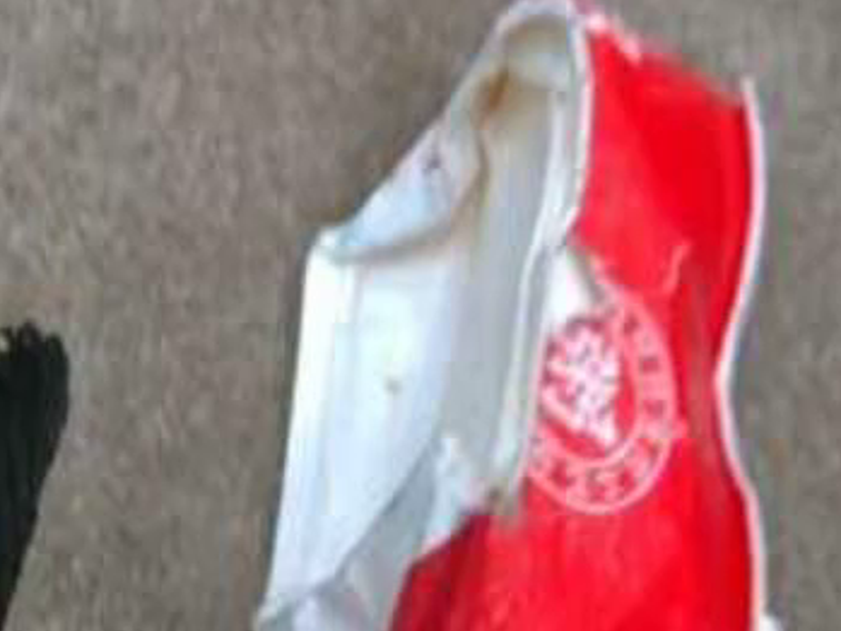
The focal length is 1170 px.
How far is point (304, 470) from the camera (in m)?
0.23
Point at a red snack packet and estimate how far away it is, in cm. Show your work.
Position in the image: (550, 552)
Edges: (275, 526), (761, 547)
Size in pixels = √((761 - 275)² + (547 - 526)²) = 486 px
Actual size ≈ 9.5 cm
Depth = focal length × actual size / size in pixels = 1170 × 9.5 / 486 = 22.9 cm
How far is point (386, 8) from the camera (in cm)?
27.6
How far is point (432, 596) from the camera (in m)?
0.20
